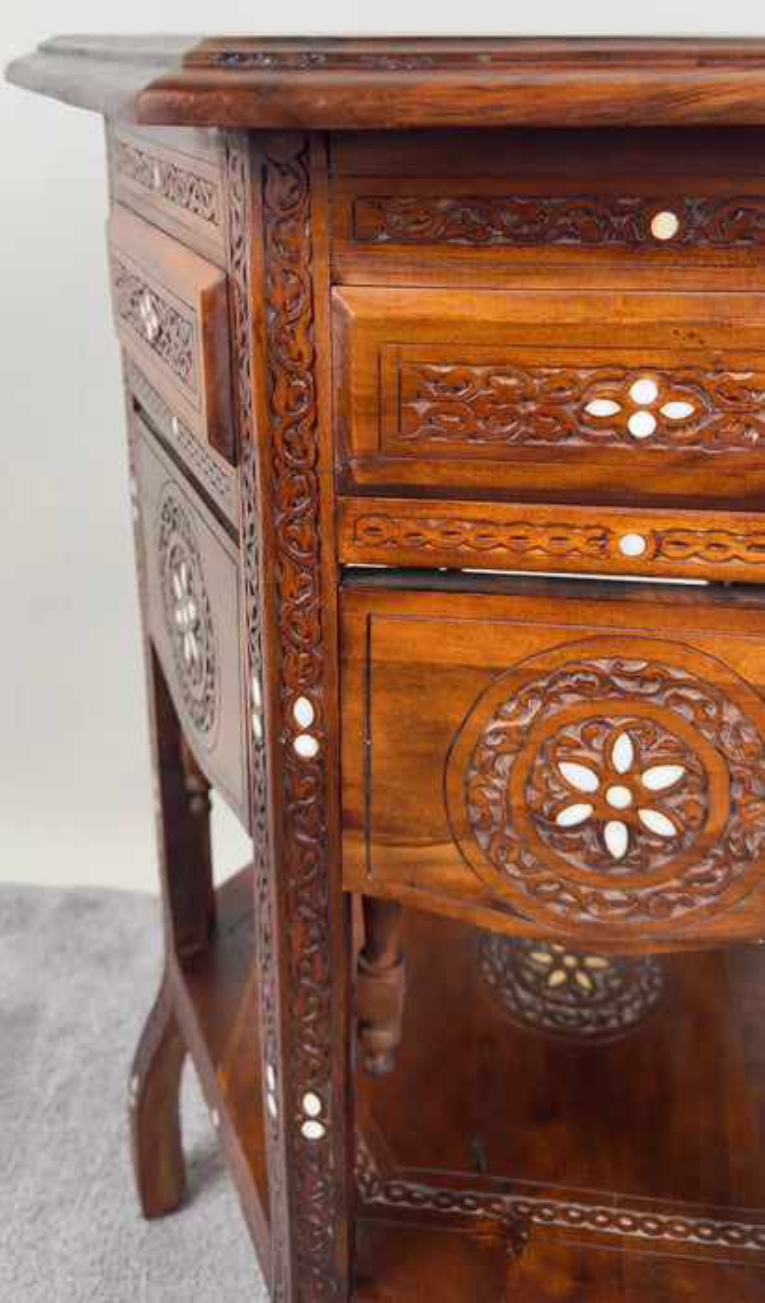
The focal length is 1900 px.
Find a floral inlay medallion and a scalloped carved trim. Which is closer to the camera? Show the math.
Floral inlay medallion: at (187, 613), depth ~ 96.6 cm
Scalloped carved trim: at (300, 704), depth ~ 81.4 cm
Compare the depths: 81.4 < 96.6
Closer: scalloped carved trim
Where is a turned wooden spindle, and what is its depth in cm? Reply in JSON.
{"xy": [380, 985], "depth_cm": 90.5}
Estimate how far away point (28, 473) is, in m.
1.425
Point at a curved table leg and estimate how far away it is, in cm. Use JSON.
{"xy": [159, 1108], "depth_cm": 119.4}
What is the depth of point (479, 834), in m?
0.825
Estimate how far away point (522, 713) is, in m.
0.806
